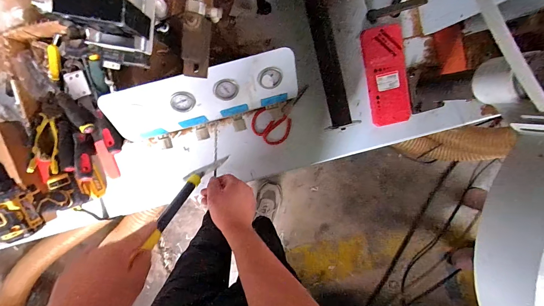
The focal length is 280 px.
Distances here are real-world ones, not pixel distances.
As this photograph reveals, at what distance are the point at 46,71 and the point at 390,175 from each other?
1.389 m

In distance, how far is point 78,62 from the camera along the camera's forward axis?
0.620 m

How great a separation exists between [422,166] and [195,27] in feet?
5.033

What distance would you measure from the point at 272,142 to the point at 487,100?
451 millimetres

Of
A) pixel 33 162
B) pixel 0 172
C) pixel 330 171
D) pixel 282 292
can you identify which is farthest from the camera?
pixel 330 171

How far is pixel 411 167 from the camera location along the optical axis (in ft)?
4.763

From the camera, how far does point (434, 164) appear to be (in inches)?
59.85

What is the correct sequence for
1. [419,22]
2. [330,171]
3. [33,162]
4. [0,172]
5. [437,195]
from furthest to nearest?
[437,195] > [330,171] > [419,22] > [33,162] > [0,172]

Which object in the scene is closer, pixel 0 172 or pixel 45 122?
pixel 0 172

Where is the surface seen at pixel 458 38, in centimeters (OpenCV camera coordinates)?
(47.8, -29.4, 71.3)

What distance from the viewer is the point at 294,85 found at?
0.582 m

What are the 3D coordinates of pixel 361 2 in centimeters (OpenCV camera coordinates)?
(21.3, -35.7, 66.0)

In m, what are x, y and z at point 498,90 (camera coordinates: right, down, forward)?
(0.383, -0.105, 0.471)

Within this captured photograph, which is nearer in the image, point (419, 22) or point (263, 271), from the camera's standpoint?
point (263, 271)

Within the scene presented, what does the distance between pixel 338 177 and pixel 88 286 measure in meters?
1.230

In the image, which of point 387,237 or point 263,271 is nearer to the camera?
point 263,271

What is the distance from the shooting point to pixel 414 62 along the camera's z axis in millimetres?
728

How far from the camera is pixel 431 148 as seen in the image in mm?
1295

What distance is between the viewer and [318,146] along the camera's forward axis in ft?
2.507

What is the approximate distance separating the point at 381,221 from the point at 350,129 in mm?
901

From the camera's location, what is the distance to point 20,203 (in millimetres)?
468

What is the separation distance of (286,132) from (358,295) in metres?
1.172

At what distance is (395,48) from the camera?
691 millimetres
